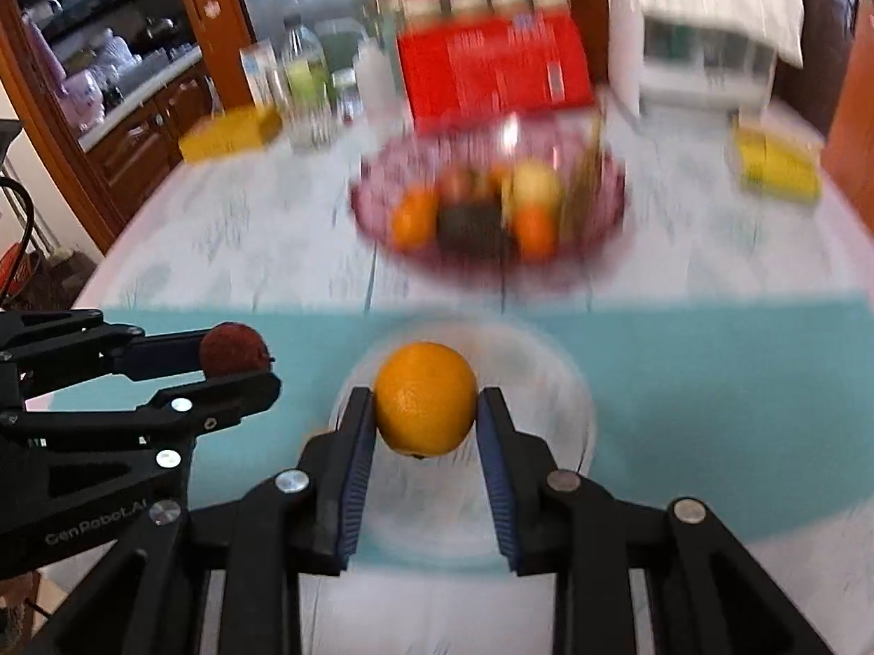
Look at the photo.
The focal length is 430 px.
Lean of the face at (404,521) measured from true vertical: 89 degrees
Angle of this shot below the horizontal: 54 degrees
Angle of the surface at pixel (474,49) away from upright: 22 degrees
